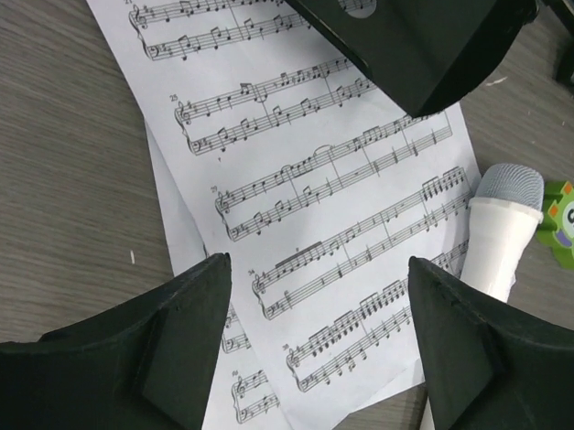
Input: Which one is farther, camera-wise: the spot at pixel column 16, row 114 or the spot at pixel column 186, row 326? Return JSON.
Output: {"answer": "spot at pixel column 16, row 114"}
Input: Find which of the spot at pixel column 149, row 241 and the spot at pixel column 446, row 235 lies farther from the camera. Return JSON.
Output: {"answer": "spot at pixel column 446, row 235"}
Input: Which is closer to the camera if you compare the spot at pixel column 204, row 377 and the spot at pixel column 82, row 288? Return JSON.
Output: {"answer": "spot at pixel column 204, row 377"}
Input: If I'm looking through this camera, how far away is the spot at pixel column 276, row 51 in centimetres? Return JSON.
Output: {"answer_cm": 23.9}
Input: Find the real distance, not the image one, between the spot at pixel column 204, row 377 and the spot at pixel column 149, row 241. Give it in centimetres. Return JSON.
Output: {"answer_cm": 11.7}
